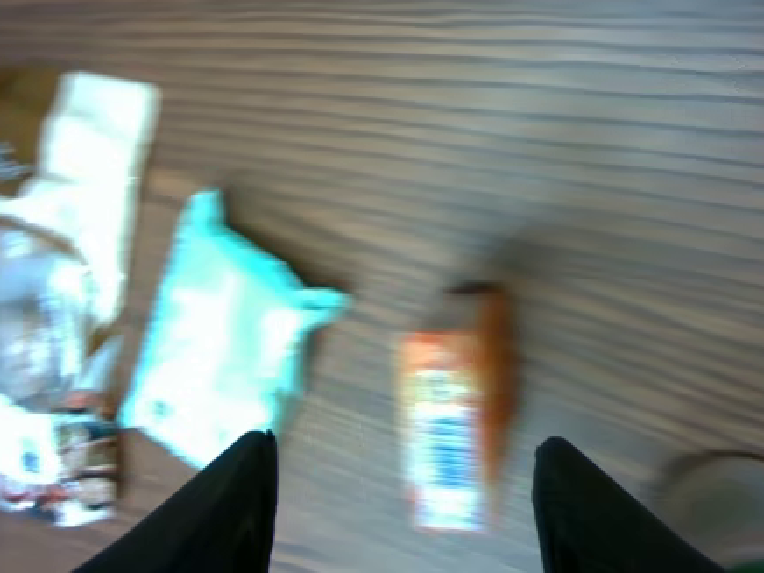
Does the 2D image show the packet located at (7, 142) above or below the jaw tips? above
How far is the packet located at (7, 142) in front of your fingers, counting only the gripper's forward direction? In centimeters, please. 19.2 cm
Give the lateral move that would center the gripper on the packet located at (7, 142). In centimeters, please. left 19.2 cm
